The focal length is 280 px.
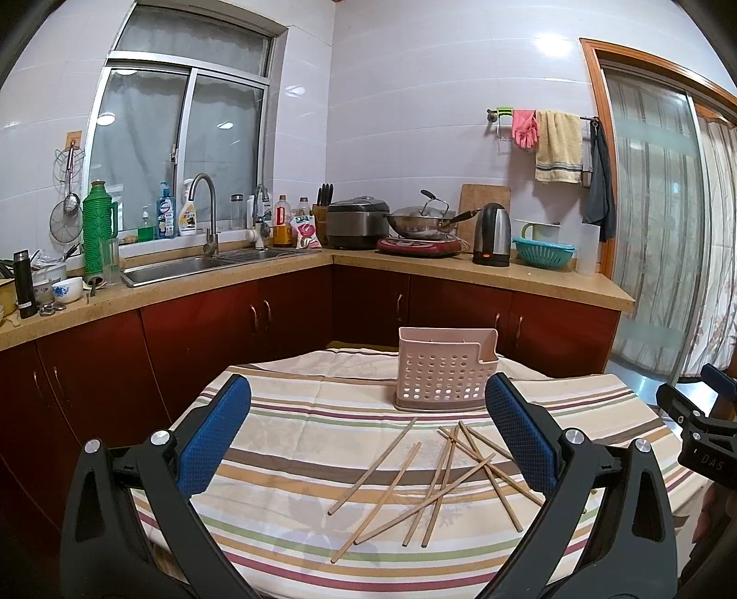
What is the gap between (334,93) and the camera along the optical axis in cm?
165.8

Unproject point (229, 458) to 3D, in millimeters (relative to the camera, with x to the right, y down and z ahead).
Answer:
(-216, 248, 349)

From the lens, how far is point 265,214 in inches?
53.48

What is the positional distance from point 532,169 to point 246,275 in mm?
1338

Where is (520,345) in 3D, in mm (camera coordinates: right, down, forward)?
(491, 157, 821)

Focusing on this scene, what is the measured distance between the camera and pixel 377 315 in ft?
3.687

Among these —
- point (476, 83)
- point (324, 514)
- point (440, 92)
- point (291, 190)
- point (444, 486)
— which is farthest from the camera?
point (291, 190)

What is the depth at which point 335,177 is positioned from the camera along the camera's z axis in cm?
179.7

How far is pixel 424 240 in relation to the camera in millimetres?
1164

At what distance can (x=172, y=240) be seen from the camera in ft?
3.502

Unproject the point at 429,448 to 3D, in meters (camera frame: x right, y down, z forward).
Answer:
(0.095, 0.241, 0.400)

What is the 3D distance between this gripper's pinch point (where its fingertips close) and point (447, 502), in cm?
30.7

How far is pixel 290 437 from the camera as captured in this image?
0.416 metres

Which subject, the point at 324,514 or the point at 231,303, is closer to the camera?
the point at 324,514

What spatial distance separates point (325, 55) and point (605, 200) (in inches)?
81.36

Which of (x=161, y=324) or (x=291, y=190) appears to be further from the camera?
(x=291, y=190)

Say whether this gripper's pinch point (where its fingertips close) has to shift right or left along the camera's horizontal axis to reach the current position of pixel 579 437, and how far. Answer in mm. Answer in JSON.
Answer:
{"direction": "right", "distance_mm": 65}

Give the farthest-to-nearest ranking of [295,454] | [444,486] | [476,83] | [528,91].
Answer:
[476,83], [528,91], [295,454], [444,486]

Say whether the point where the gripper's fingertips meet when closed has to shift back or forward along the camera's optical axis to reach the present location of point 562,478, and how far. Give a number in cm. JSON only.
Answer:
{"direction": "back", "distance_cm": 8.0}

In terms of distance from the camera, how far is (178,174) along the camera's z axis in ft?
3.599

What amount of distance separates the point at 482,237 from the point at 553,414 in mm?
687

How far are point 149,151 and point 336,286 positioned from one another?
123.1 cm

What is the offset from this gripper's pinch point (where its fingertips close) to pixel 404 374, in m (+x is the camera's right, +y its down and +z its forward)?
(0.062, 0.100, 0.350)

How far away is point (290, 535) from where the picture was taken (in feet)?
0.784

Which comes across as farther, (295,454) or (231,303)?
(231,303)

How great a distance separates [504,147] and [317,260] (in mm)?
1074

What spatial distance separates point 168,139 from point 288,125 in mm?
748
